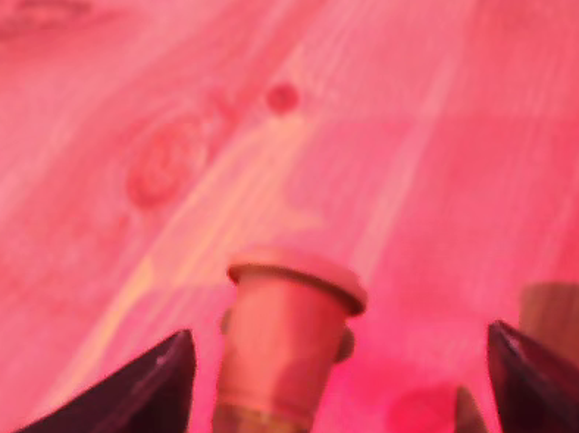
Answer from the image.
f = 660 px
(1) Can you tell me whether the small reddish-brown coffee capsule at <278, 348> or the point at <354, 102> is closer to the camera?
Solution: the small reddish-brown coffee capsule at <278, 348>
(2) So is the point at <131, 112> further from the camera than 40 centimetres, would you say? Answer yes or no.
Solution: no
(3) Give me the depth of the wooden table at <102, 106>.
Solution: 19.7 centimetres
